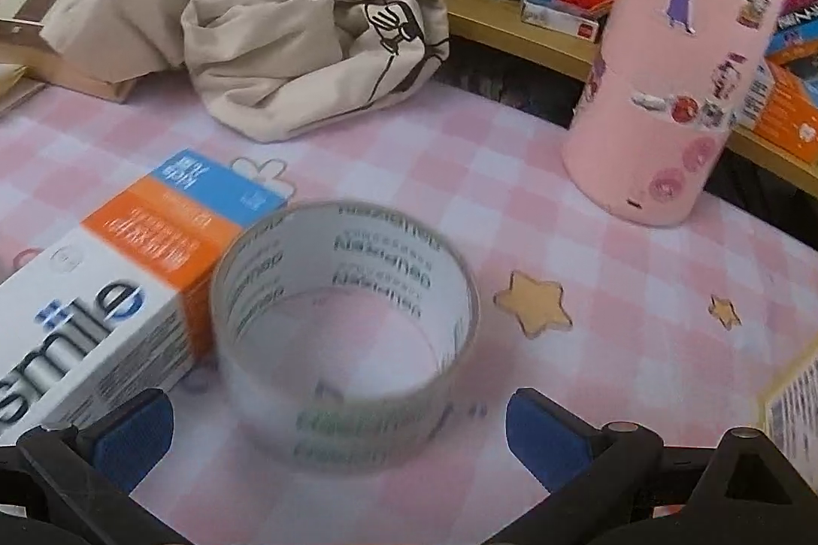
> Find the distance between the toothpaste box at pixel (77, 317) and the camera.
Estimated at 15.9 centimeters.
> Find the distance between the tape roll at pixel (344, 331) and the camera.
Estimated at 21.3 centimeters.
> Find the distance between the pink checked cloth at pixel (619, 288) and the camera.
Estimated at 24.0 centimeters.
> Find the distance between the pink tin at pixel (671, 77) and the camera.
Estimated at 21.6 centimeters.
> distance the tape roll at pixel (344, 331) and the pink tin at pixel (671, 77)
18.8 centimeters
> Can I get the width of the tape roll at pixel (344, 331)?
Around 7.8 centimeters, I'd say.
